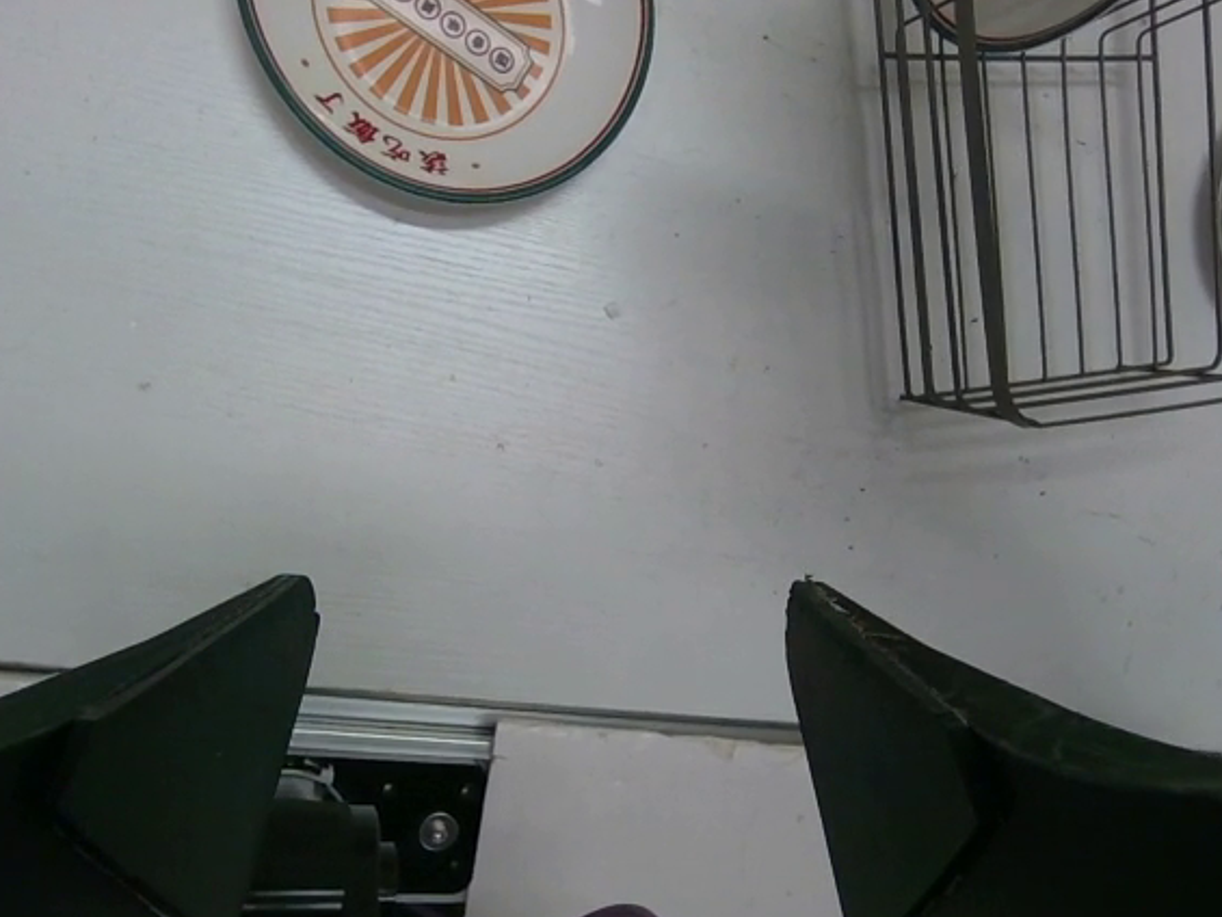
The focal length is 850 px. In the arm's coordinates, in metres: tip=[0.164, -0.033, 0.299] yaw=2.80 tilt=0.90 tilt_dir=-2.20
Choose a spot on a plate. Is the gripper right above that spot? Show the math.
Plate: pixel (455, 85)
Spot straight below the gripper: (375, 515)
Error right in the image: about 0.038 m
Error up in the image: about 0.214 m
Image right, in the arm's axes = (cos(yaw), sin(yaw)) = (cos(2.80), sin(2.80)) = (-0.942, 0.335)
Image up, in the arm's axes = (-sin(yaw), cos(yaw)) = (-0.335, -0.942)
Move = error right * image right + error up * image up = 0.038 * (-0.942, 0.335) + 0.214 * (-0.335, -0.942) = (-0.107, -0.189) m
Target = tip + move = (0.164, -0.033) + (-0.107, -0.189) = (0.057, -0.222) m
Distance to move = sqrt((-0.107)^2 + (-0.189)^2) = 0.217 m
Lined up (within 0.02 m)? 0.217 >= 0.02, so no
